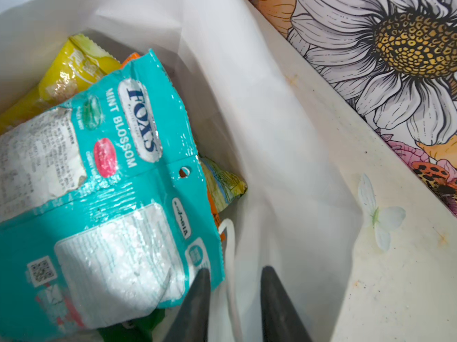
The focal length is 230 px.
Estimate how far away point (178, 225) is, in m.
0.147
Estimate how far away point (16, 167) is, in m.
0.144
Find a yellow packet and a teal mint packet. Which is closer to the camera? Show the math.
Yellow packet: pixel (83, 63), depth ≈ 16.5 cm
Teal mint packet: pixel (83, 234), depth ≈ 14.1 cm
Compare the depths: 14.1 < 16.5
Closer: teal mint packet
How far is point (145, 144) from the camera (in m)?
0.144
